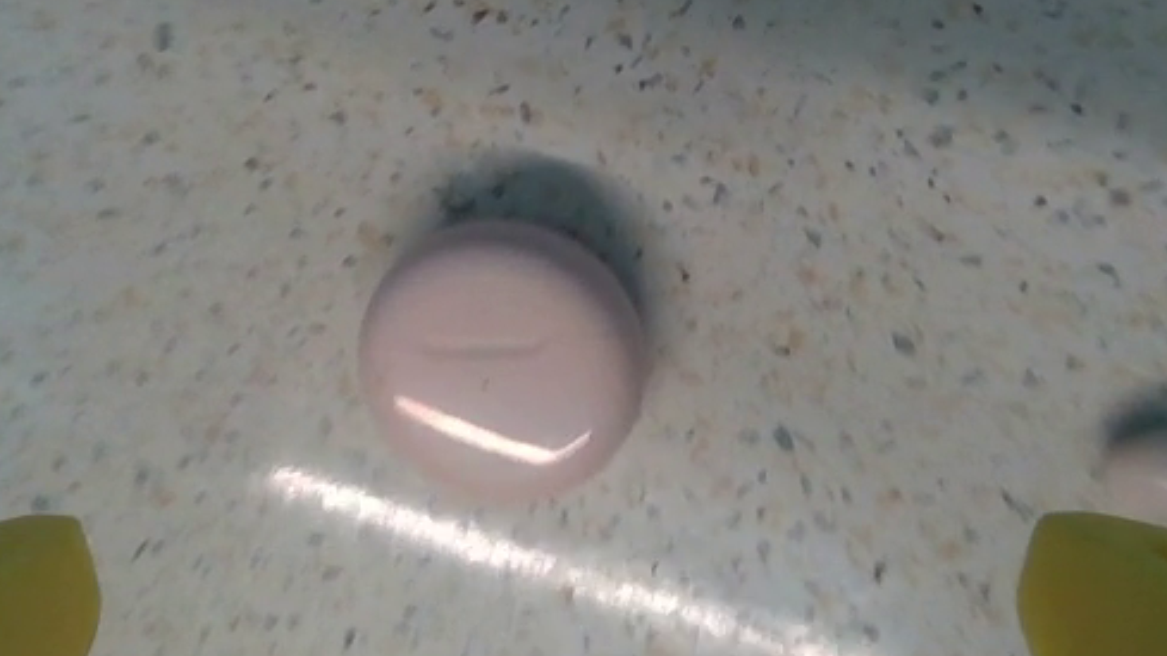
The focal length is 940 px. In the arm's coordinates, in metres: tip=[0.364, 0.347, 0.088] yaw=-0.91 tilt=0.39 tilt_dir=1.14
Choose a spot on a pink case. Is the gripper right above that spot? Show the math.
Pink case: pixel (502, 359)
Spot straight below the gripper: (619, 388)
Offset right in the picture ≈ -0.019 m
Offset up in the picture ≈ 0.006 m
Picture right, in the arm's axes = (cos(yaw), sin(yaw)) = (cos(-0.91), sin(-0.91)) = (0.614, -0.790)
Picture up, in the arm's axes = (-sin(yaw), cos(yaw)) = (0.790, 0.614)
Move = offset right · picture right + offset up · picture up = -0.019 · (0.614, -0.790) + 0.006 · (0.790, 0.614) = (-0.007, 0.019) m
Target = tip + move = (0.364, 0.347) + (-0.007, 0.019) = (0.357, 0.366) m
Distance to move = √((-0.007)² + 0.019²) = 0.02025 m
Lined up (within 0.02 m)? 0.02025 ≥ 0.02, so no
